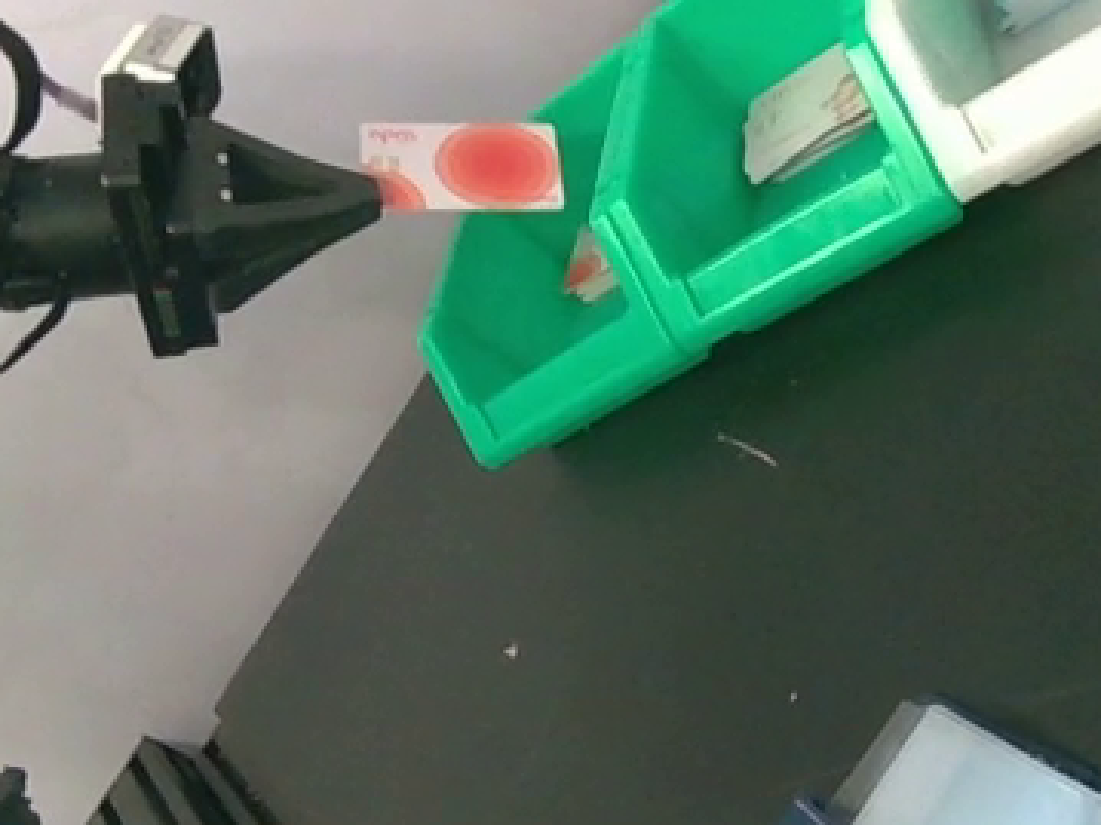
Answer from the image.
> how far away is the pale pink credit card at 427,167 from the camera in this shot
51.2 centimetres
> How far into the scene is the plain whitish card at 811,108, counting from the camera?
53.4 centimetres
> Estimate how far the pale pink credit card at 427,167 lies from the plain whitish card at 811,108 in the physical scene.
17.2 centimetres
> Tell me the actual length of the pale pink credit card at 427,167.
8.4 centimetres
